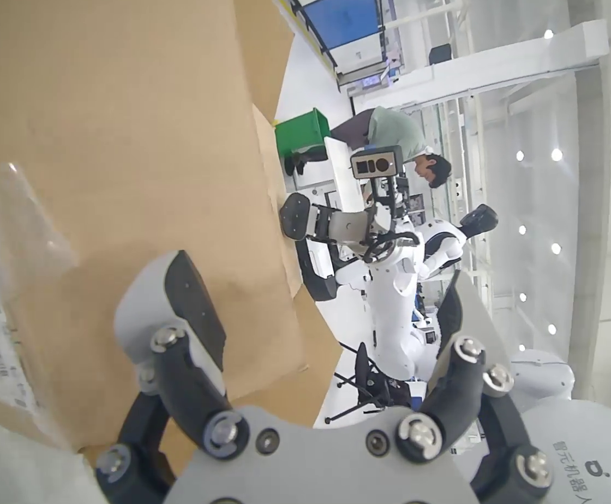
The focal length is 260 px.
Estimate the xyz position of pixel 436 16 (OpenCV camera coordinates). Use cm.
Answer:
(242.7, -443.3, 454.4)

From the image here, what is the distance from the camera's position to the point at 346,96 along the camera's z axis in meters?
5.330

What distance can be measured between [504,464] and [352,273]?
7.186 feet

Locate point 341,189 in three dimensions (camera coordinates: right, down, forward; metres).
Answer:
(0.223, -0.382, 1.582)

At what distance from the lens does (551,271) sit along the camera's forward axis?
16.599 feet

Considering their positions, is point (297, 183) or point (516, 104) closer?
point (297, 183)

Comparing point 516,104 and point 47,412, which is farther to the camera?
point 516,104

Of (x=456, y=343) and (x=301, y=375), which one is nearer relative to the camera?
(x=456, y=343)

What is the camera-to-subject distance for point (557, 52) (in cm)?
342.1

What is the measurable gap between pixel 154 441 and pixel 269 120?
14.66 inches

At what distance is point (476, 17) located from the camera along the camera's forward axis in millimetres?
4267

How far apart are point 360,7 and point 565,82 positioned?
156.84 inches

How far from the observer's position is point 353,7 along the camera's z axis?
10.162 feet

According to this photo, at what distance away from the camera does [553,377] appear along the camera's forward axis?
40.2cm

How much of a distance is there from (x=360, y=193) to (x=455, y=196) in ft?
16.969

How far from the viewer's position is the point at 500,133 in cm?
517.5

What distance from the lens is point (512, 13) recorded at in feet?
12.870
